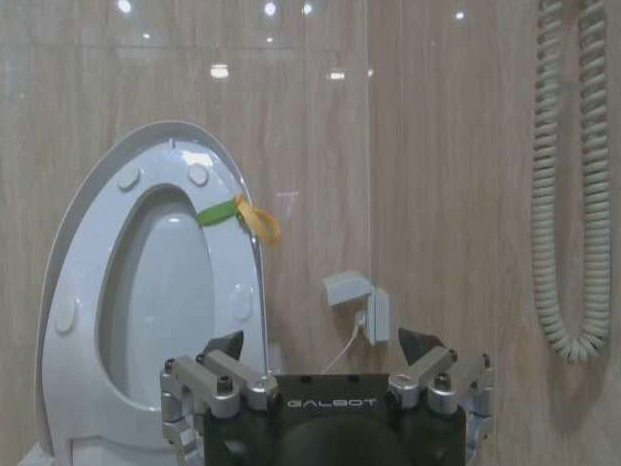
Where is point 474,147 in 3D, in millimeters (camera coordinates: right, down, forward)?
(217, -85, 424)

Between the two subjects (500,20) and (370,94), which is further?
(370,94)

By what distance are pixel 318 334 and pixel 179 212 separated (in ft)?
1.53

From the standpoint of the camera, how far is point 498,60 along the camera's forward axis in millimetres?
380

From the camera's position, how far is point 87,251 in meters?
0.57

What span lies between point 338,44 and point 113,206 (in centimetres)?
66.6

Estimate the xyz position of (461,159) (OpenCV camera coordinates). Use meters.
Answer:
(0.215, -0.079, 0.456)

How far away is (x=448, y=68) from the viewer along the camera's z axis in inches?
19.33

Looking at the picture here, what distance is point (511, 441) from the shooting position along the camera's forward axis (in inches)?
13.88

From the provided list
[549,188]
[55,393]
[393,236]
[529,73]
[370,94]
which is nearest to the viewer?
[549,188]

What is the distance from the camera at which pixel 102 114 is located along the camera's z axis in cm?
84.9

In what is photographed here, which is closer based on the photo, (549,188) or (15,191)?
(549,188)

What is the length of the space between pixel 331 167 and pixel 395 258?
30.1 centimetres

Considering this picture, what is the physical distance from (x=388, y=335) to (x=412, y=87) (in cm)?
42.6

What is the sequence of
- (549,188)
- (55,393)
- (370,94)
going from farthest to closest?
(370,94), (55,393), (549,188)

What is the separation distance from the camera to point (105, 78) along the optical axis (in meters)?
0.85

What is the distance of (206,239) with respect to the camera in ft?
1.92

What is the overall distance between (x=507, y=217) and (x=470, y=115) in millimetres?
129

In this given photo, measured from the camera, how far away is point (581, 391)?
270 millimetres

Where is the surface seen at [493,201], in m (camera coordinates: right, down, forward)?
(0.221, -0.029, 0.385)

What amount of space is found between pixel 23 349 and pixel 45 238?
0.22 m

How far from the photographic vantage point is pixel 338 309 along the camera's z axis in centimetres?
91.9

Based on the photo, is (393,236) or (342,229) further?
(342,229)
